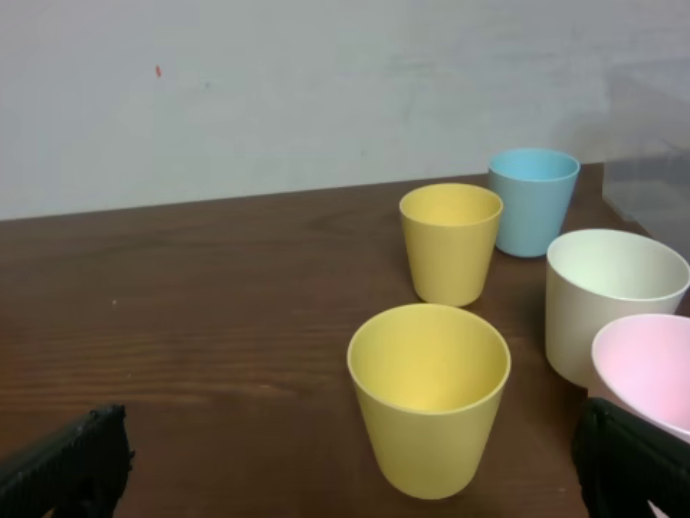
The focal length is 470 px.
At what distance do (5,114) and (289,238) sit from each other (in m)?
0.380

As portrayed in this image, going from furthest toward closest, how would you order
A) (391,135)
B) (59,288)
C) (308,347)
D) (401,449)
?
(391,135) → (59,288) → (308,347) → (401,449)

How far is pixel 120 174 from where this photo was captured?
59.1 centimetres

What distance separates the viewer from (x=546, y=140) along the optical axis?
1.910ft

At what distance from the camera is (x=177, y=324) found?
0.395 metres

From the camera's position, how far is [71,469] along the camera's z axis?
76 millimetres

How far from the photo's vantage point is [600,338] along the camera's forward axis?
0.229 meters

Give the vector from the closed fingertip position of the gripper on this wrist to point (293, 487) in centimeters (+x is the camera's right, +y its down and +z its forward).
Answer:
(-2.7, 9.5, 16.6)

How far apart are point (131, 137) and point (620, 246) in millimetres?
533

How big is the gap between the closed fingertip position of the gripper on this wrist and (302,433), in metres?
0.212

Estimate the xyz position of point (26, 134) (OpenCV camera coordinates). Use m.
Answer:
(-0.389, -0.152, 0.561)

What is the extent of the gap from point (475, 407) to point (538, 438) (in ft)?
0.350

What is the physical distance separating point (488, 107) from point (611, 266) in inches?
12.31

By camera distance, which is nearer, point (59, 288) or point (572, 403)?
point (572, 403)

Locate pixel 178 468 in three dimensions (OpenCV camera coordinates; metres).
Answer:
(-0.100, 0.126, 0.277)

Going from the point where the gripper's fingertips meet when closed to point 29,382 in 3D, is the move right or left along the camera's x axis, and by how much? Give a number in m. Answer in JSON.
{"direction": "left", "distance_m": 0.239}

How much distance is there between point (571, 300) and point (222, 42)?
449 millimetres

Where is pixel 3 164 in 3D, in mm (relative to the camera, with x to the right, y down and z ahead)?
(-432, -119, 580)

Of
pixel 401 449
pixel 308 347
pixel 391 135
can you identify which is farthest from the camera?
pixel 391 135

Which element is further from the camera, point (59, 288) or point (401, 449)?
point (59, 288)

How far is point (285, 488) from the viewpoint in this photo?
261 mm

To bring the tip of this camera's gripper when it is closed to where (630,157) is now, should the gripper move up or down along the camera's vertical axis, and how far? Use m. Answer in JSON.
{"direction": "up", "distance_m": 0.132}

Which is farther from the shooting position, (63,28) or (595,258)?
(63,28)

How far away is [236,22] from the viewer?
0.506 meters

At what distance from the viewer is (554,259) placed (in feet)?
0.989

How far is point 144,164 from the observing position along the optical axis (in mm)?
585

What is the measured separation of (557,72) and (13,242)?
675 mm
